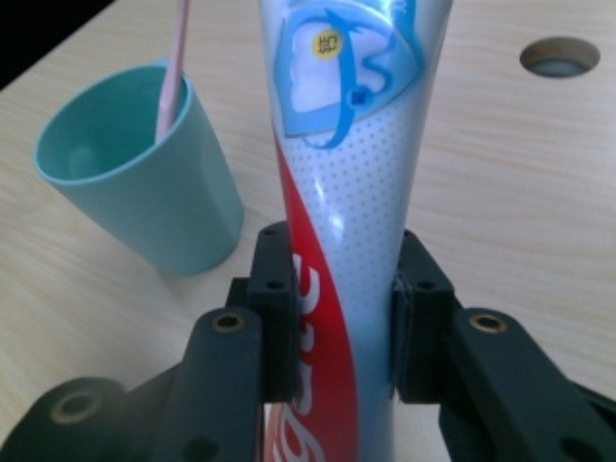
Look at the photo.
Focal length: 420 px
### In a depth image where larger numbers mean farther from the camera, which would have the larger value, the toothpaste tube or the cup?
The cup

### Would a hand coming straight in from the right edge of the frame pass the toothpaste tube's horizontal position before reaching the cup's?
Yes

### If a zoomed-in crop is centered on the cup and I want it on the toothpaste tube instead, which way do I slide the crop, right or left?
Right

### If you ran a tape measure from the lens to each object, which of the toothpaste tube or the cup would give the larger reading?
The cup

